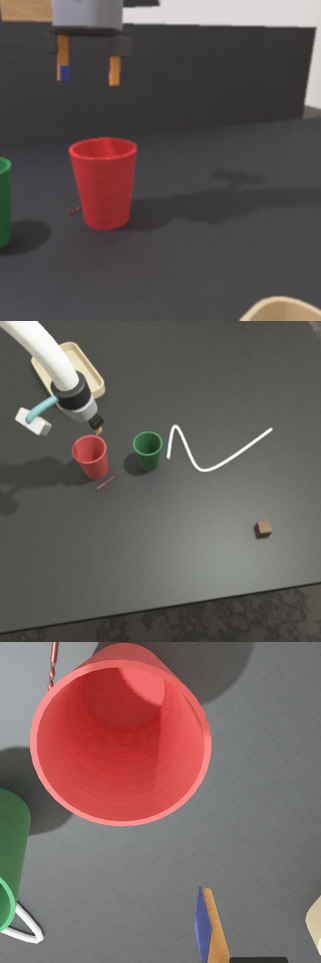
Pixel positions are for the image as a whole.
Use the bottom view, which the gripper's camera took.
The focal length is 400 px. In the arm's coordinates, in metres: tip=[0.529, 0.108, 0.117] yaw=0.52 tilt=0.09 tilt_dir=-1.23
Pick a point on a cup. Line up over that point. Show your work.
Cup: at (120, 739)
Going straight down, the gripper lands at: (116, 711)
Offset right in the picture ≈ 0.003 m
Offset up in the picture ≈ -0.013 m
Picture right, in the arm's axes = (cos(yaw), sin(yaw)) = (cos(0.52), sin(0.52)) = (0.868, 0.497)
Picture up, in the arm's axes = (-sin(yaw), cos(yaw)) = (-0.497, 0.868)
Move = offset right * picture right + offset up * picture up = 0.003 * (0.868, 0.497) + (-0.013) * (-0.497, 0.868) = (0.009, -0.010) m
Goal = tip + move = (0.529, 0.108) + (0.009, -0.010) = (0.538, 0.098) m
Length of the move = sqrt(0.009^2 + (-0.010)^2) = 0.013 m
Lined up already (within 0.02 m)? 0.013 < 0.02, so yes
